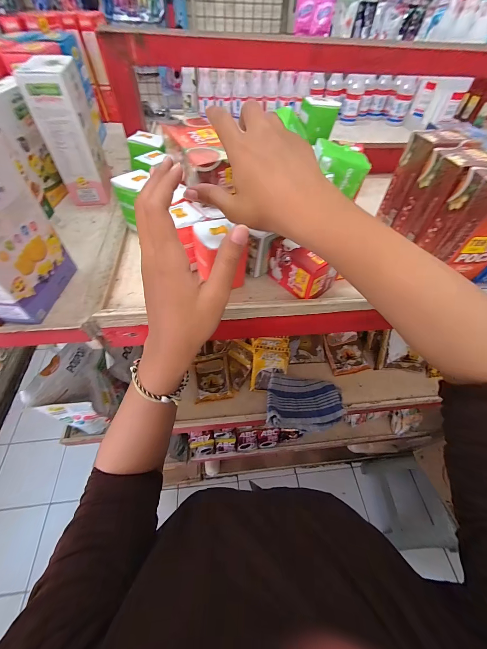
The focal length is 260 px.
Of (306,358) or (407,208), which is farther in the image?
(306,358)

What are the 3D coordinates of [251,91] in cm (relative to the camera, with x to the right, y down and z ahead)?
(2.3, -63.2, 71.5)

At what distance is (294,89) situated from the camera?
0.721 meters

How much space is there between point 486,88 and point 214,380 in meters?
1.145

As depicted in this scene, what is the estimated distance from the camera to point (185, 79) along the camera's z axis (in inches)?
28.20

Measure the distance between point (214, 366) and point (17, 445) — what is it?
159.4cm

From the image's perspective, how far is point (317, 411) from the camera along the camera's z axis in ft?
2.120

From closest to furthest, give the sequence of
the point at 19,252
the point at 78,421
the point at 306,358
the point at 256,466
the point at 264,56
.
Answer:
the point at 19,252 → the point at 264,56 → the point at 78,421 → the point at 306,358 → the point at 256,466

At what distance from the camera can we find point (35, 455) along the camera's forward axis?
155.9 cm

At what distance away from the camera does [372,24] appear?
118.3cm

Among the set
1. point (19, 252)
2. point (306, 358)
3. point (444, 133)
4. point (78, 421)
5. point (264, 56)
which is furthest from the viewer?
point (306, 358)

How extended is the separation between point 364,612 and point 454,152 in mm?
430

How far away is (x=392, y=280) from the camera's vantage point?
0.749 feet

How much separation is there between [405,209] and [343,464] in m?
1.432

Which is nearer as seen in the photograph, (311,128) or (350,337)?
(311,128)

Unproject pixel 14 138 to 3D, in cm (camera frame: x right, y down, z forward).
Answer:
(-31.5, -25.7, 36.4)

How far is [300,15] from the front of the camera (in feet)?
3.595

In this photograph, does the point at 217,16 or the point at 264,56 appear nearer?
the point at 264,56

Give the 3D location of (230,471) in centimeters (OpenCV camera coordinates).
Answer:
(-6.5, 74.7, 133.6)

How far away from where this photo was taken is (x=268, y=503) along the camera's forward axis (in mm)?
297

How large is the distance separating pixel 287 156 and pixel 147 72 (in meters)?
1.883

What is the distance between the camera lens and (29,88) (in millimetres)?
334

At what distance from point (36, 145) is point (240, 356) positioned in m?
0.563
